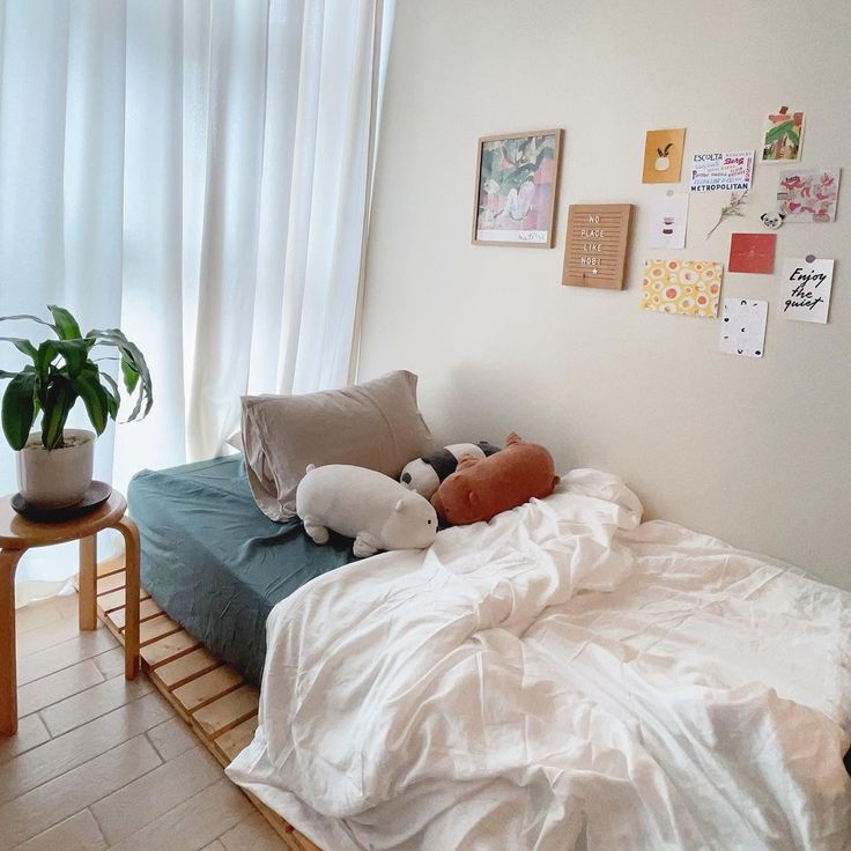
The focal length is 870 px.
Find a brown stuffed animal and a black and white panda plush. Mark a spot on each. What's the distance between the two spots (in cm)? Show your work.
Brown stuffed animal: at (495, 482), depth ≈ 248.2 cm
Black and white panda plush: at (441, 466), depth ≈ 263.0 cm
Difference in the image plane ≈ 15.7 cm
Depth difference = 263.0 - 248.2 = 14.8 cm
Total distance = √(difference in the image plane² + depth difference²) = √(15.7² + 14.8²) = 21.6 cm
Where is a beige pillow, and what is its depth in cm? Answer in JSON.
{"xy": [330, 435], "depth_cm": 259.8}
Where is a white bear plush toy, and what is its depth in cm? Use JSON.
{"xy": [363, 509], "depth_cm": 231.9}
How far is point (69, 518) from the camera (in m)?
2.201
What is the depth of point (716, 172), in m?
2.400
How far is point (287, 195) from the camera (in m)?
3.017
